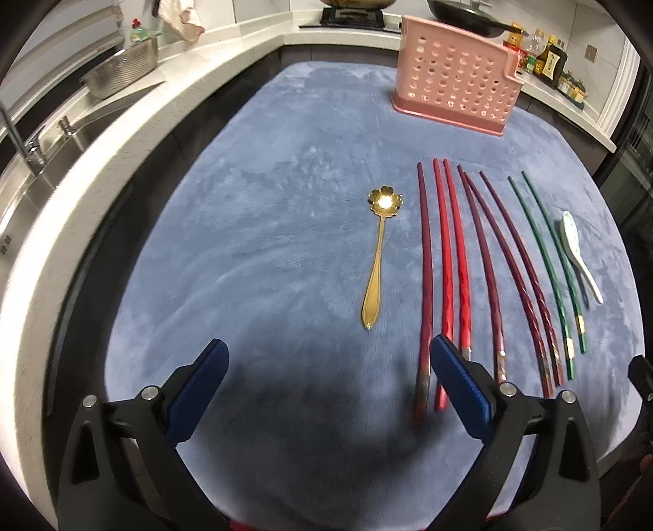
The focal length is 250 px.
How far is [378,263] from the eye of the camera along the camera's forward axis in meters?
0.183

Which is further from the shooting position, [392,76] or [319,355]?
[392,76]

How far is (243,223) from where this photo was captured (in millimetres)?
203

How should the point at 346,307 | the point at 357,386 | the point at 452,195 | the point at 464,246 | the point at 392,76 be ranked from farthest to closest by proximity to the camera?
the point at 392,76
the point at 452,195
the point at 464,246
the point at 346,307
the point at 357,386

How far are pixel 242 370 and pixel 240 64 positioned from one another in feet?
1.707

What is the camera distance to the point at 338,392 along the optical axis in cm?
14.2

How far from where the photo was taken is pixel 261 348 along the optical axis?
155 millimetres

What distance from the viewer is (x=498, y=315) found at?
0.157 metres

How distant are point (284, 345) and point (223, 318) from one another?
0.160 ft

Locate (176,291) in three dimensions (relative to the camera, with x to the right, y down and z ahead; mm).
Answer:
(-120, 21, 174)

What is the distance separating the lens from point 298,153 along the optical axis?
0.808 feet

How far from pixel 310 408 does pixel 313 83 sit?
449 mm

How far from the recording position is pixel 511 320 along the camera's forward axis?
0.518 ft

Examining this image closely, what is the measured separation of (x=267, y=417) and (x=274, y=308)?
0.074 m

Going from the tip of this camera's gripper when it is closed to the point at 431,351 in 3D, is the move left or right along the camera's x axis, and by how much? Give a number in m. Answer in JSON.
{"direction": "right", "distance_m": 0.052}

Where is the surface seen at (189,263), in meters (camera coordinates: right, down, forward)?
(-0.114, -0.001, 0.186)

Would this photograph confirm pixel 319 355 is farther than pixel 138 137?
No

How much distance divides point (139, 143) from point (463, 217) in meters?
0.357

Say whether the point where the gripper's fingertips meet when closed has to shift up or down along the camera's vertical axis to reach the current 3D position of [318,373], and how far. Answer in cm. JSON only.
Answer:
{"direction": "down", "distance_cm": 3.3}

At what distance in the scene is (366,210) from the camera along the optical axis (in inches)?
8.14

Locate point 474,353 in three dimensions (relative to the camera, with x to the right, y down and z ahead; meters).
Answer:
(0.105, 0.063, 0.149)

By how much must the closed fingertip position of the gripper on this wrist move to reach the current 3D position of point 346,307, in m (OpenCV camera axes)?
(0.013, -0.006, 0.037)

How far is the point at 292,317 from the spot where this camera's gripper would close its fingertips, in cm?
4.2

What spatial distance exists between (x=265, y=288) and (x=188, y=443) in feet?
0.430

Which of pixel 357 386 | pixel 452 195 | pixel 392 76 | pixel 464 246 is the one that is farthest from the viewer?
pixel 392 76

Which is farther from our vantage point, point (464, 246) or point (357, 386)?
point (464, 246)

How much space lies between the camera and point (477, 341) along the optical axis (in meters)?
0.153
